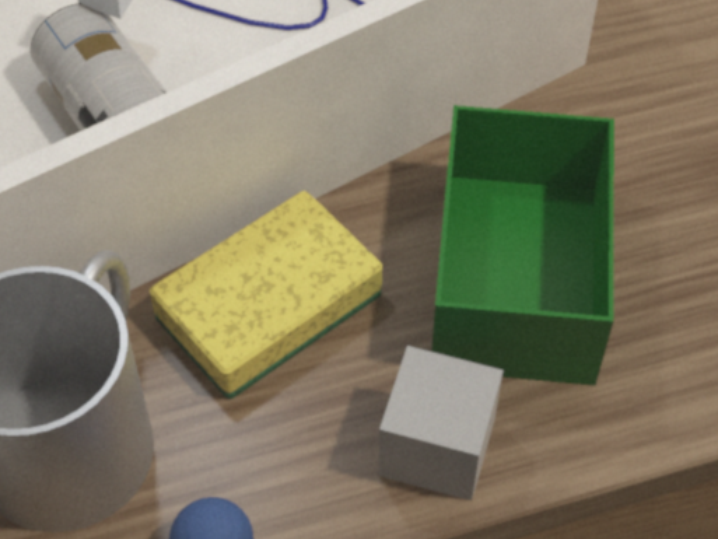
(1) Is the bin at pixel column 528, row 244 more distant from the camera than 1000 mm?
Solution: No.
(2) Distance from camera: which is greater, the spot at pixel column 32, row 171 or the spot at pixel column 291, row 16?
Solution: The spot at pixel column 291, row 16.
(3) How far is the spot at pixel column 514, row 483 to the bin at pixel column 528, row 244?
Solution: 148 mm.
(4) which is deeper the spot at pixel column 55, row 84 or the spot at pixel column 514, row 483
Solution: The spot at pixel column 55, row 84.
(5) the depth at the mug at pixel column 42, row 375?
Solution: 715 mm.
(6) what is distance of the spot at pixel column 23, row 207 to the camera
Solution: 660 mm.
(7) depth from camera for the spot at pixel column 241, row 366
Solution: 699 mm.
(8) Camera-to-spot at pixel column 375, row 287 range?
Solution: 743 mm.
